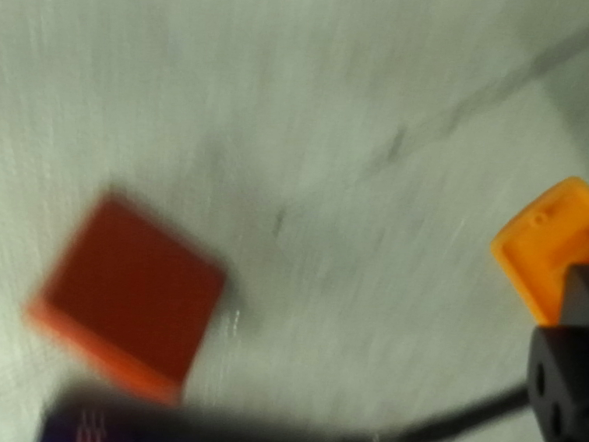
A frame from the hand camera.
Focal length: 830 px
- With the gripper opened to 2 cm, will the orange toy at x=126, y=299 fit between the fingers?
- no
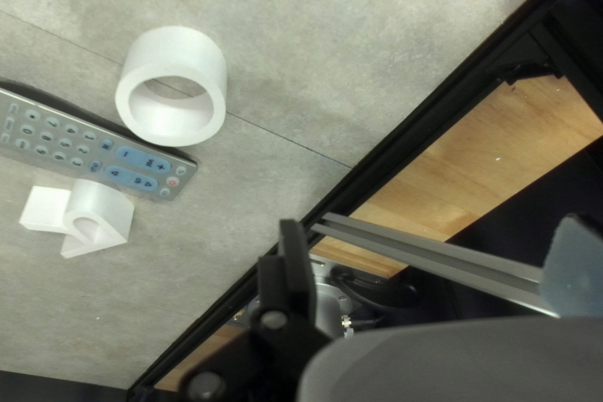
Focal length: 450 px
- With the gripper opened to 13 cm, will the white tape roll at x=171, y=51 fit between the fingers?
- yes
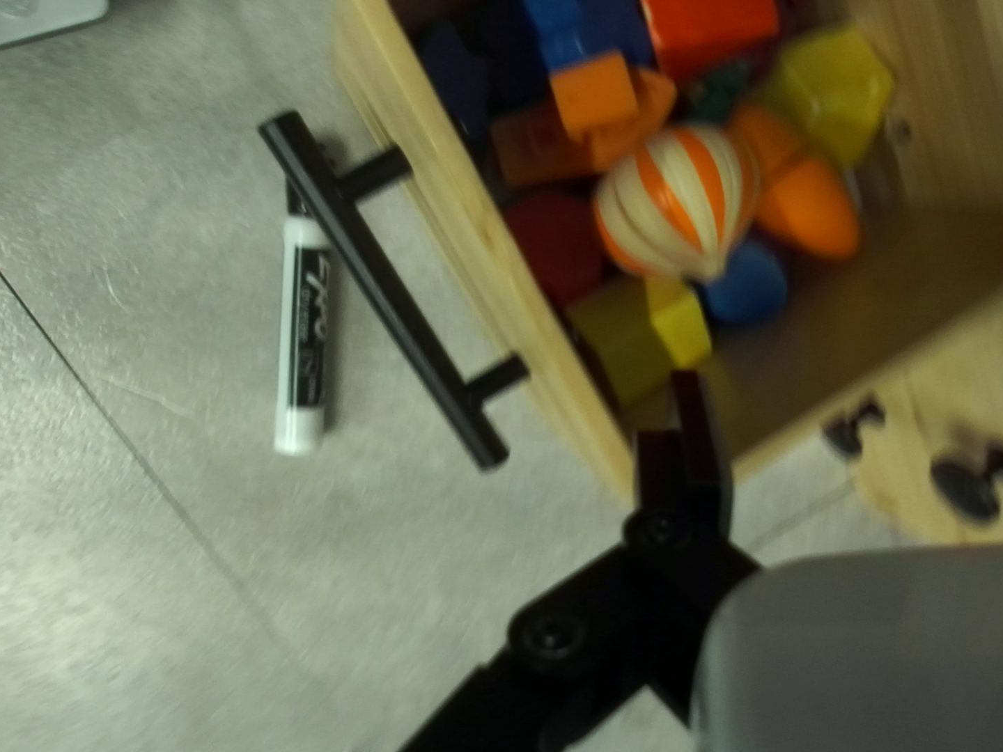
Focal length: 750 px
- With the gripper opened to 8 cm, will the orange-and-cream striped ornament at x=679, y=191 fit between the fingers?
- yes
